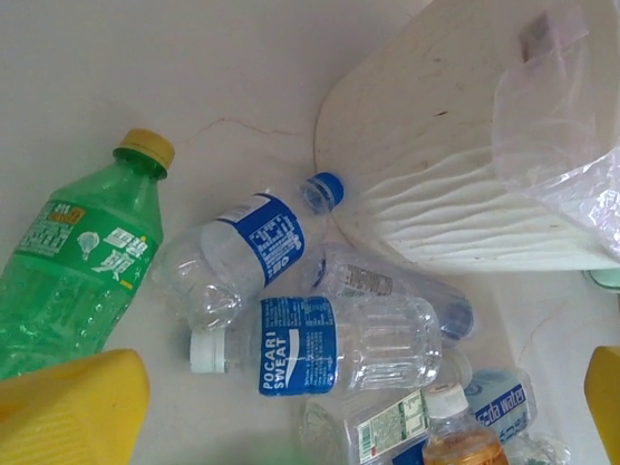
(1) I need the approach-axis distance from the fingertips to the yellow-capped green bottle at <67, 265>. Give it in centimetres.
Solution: 10.3
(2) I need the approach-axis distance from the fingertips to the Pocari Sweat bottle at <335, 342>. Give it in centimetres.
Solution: 13.9
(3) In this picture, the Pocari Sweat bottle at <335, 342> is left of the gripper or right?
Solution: left
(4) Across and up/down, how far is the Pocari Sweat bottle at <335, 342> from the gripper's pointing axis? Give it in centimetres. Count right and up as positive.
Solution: (-1.6, -12.1)
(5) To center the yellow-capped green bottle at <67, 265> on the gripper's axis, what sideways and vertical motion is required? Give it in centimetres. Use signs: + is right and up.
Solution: (-13.9, -4.2)
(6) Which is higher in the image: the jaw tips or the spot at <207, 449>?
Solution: the jaw tips
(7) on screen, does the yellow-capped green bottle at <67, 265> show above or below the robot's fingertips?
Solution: above
